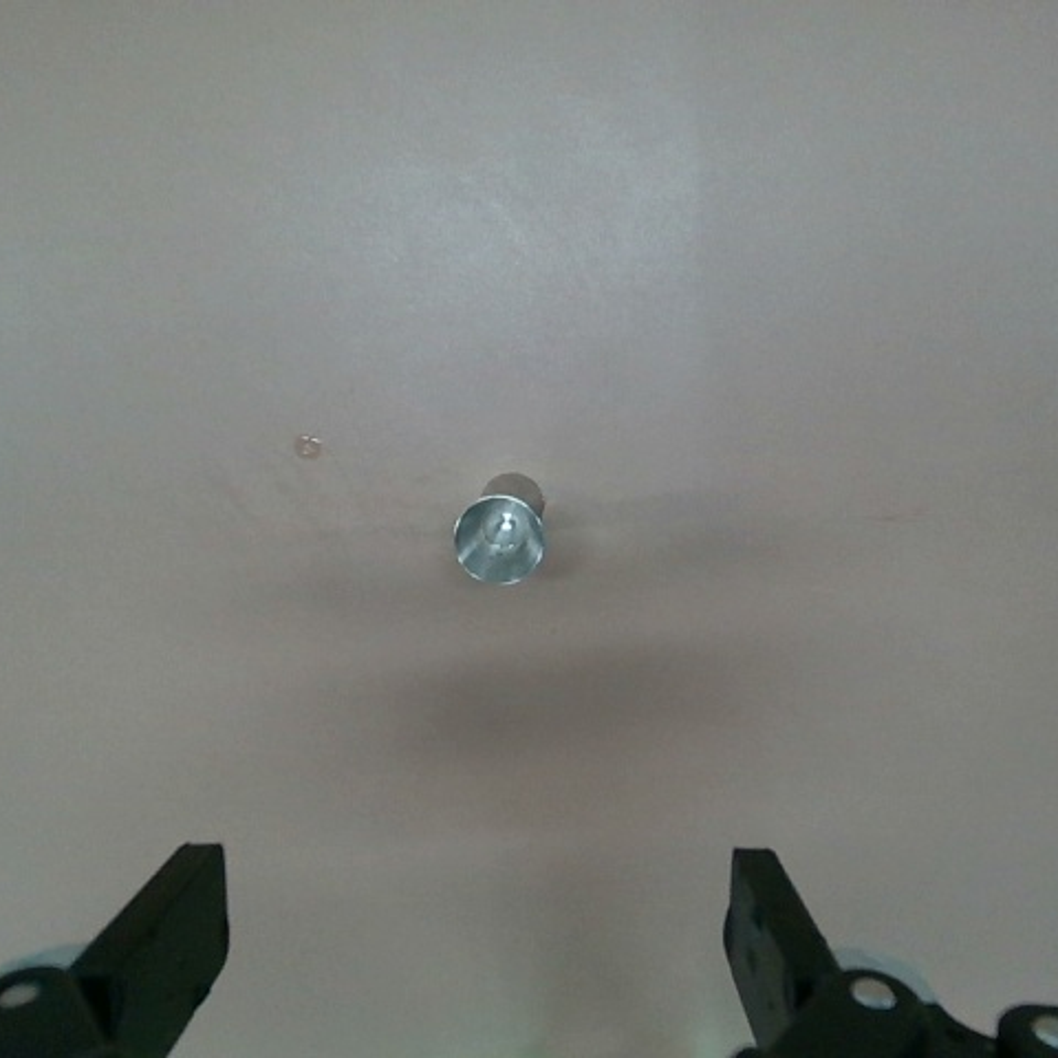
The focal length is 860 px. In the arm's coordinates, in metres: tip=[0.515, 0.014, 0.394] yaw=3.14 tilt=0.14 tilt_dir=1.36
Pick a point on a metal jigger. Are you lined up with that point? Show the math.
Metal jigger: at (503, 536)
Spot straight below the gripper: (533, 532)
Offset right in the picture ~ -0.016 m
Offset up in the picture ~ -0.002 m
Picture right, in the arm's axes = (cos(yaw), sin(yaw)) = (cos(3.14), sin(3.14)) = (-1.000, 0.002)
Picture up, in the arm's axes = (-sin(yaw), cos(yaw)) = (-0.002, -1.000)
Move = offset right * picture right + offset up * picture up = -0.016 * (-1.000, 0.002) + (-0.002) * (-0.002, -1.000) = (0.016, 0.002) m
Goal = tip + move = (0.515, 0.014) + (0.016, 0.002) = (0.531, 0.016) m
Length of the move = sqrt(0.016**2 + 0.002**2) = 0.016 m
Lined up (within 0.02 m)? 0.016 < 0.02, so yes
